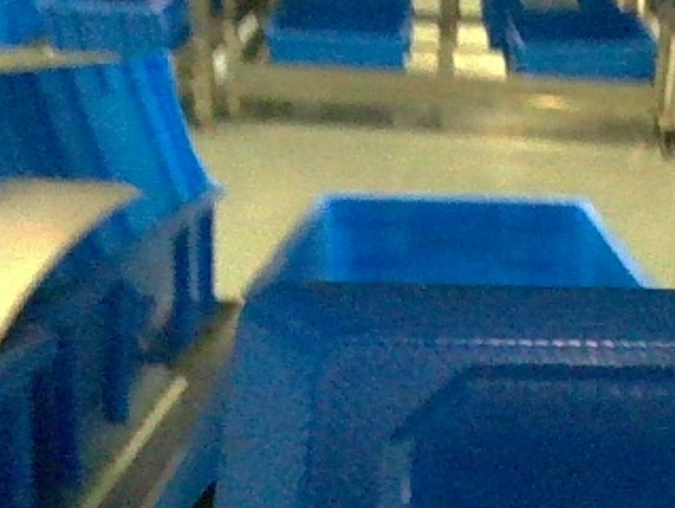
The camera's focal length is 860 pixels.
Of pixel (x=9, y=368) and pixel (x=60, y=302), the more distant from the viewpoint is pixel (x=60, y=302).
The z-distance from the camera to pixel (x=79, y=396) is 633 millimeters.
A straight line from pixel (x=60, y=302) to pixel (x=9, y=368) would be 99 millimeters long.
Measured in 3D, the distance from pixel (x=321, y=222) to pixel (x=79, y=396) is 376 millimeters.
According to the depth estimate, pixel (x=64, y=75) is 724 millimeters from the camera.
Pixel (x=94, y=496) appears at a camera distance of 645 millimeters.
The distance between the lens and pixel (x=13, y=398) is 534 millimeters.
